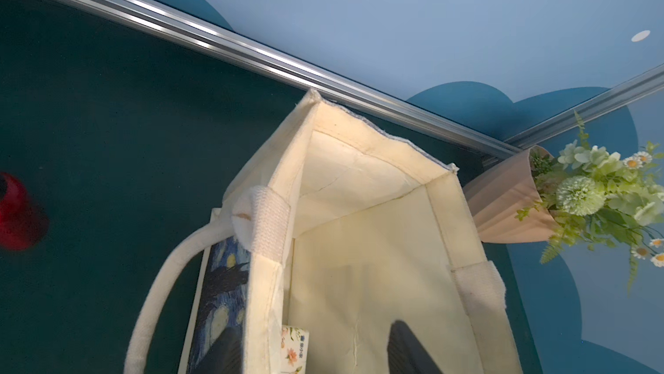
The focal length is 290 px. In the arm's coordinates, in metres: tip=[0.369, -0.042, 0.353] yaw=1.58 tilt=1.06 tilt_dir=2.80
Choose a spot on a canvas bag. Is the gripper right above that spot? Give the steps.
Canvas bag: pixel (344, 209)
Where the gripper would land: (249, 326)
Gap right in the picture ≈ 0.149 m
Gap up in the picture ≈ 0.116 m
Picture right, in the arm's axes = (cos(yaw), sin(yaw)) = (cos(1.58), sin(1.58)) = (-0.009, 1.000)
Picture up, in the arm's axes = (-sin(yaw), cos(yaw)) = (-1.000, -0.009)
Move = gap right · picture right + gap up · picture up = 0.149 · (-0.009, 1.000) + 0.116 · (-1.000, -0.009) = (-0.117, 0.148) m
Goal = tip + move = (0.369, -0.042) + (-0.117, 0.148) = (0.252, 0.106) m
Distance to move = √((-0.117)² + 0.148²) = 0.189 m
Lined up (within 0.02 m)? 0.189 ≥ 0.02, so no
